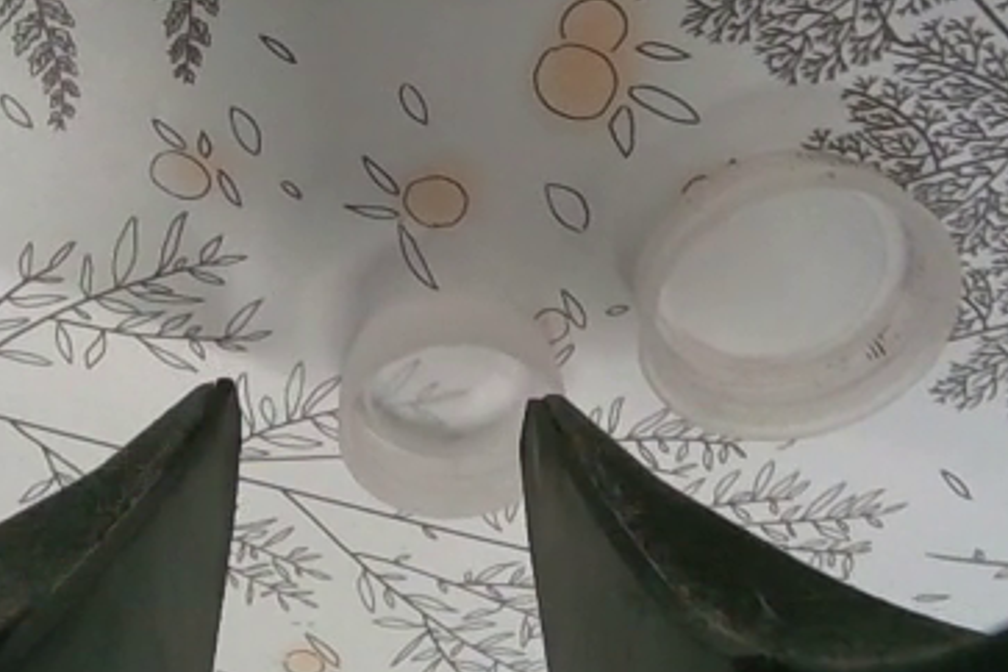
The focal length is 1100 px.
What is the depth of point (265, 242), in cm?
15.0
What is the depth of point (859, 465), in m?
0.173
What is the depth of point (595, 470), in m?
0.109
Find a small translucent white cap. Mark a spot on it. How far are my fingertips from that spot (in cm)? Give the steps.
Where the fingertips would meet: at (375, 411), depth ~ 14.9 cm
Small translucent white cap: at (801, 290), depth ~ 15.1 cm
Ahead = object depth - fingertip depth = 15.1 - 14.9 = 0.2 cm
Right of the fingertips ~ 5.9 cm
Down from the fingertips ~ -1.6 cm
Total distance = sqrt(ahead**2 + right**2 + down**2) = sqrt(0.2**2 + 5.9**2 + (-1.6)**2) = 6.1 cm
